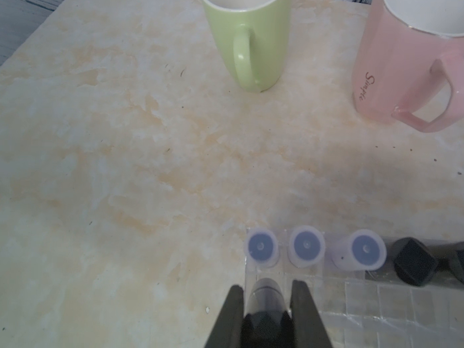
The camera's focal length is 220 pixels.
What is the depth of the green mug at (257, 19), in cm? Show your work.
True span ≈ 7.2 cm
Edges: (206, 18), (289, 21)
Apparent span = √((289 − 206)² + (21 − 18)²) = 83 px
Depth = focal length × true span ÷ apparent span = 220 × 7.2 ÷ 83 = 19.1 cm
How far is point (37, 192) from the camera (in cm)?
24.9
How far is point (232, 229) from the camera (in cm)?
21.5
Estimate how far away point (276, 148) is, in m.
0.24
